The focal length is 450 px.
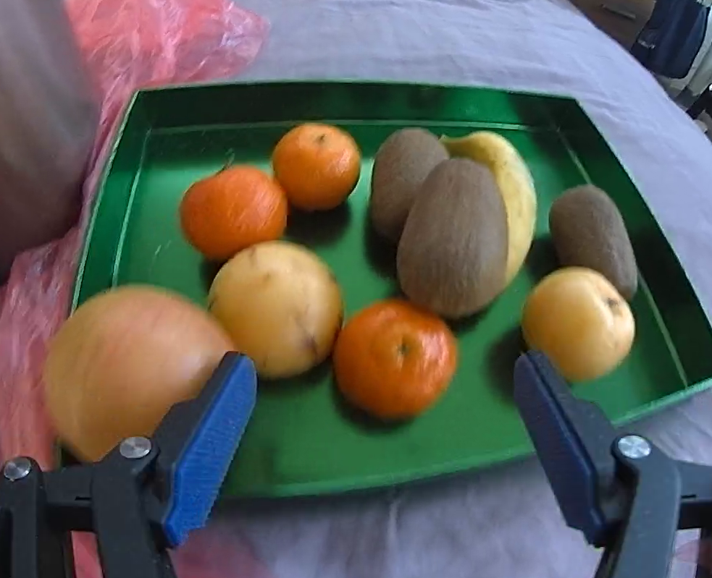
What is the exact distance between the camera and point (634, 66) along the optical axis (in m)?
0.44

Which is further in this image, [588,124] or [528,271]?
[588,124]

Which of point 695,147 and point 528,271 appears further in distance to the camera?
point 695,147

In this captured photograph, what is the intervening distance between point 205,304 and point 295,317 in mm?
57

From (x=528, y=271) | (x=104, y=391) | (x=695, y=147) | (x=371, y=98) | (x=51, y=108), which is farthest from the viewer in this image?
(x=695, y=147)

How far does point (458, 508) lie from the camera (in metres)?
0.15

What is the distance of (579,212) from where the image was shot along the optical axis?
0.21m

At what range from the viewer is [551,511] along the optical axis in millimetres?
149

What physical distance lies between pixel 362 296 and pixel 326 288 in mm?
38

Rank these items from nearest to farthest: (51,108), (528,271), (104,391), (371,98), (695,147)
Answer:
(104,391) → (51,108) → (528,271) → (371,98) → (695,147)

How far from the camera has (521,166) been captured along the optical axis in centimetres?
22.1

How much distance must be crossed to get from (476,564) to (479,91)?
0.27 metres

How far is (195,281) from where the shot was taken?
0.20 m

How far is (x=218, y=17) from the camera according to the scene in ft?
0.87

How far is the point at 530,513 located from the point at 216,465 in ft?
0.41

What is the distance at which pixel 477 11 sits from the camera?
0.41 metres

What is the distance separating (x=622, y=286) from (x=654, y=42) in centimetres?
151.2

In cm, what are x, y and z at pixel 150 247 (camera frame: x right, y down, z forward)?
(-10.2, -1.8, 20.4)

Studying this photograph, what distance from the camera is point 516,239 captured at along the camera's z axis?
0.19 m

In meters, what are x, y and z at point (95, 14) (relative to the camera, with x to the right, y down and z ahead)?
(-0.202, -0.197, 0.245)

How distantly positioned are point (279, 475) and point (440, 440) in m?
0.06

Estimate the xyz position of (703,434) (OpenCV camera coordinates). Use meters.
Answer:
(0.174, 0.081, 0.168)
